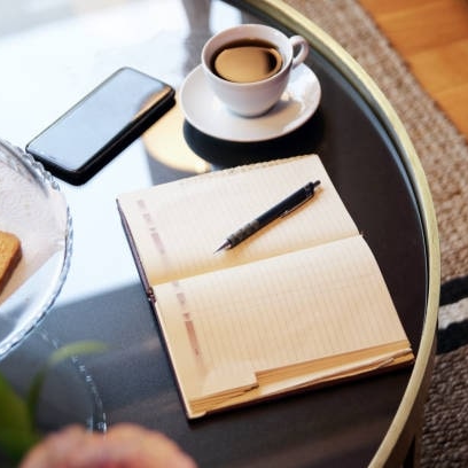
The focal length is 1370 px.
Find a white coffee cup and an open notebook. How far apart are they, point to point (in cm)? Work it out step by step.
White coffee cup: at (260, 87), depth ~ 127.1 cm
Open notebook: at (259, 286), depth ~ 115.7 cm
Gap in the image plane ~ 18.0 cm
Depth gap = 127.1 - 115.7 = 11.4 cm
Total distance = sqrt(gap in the image plane**2 + depth gap**2) = sqrt(18.0**2 + 11.4**2) = 21.3 cm
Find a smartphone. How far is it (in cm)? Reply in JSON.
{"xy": [101, 125], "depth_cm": 130.8}
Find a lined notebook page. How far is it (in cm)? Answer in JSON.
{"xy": [275, 314], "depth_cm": 114.2}
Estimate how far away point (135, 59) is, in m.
1.394
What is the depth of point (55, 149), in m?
1.286
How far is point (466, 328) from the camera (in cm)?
160.1
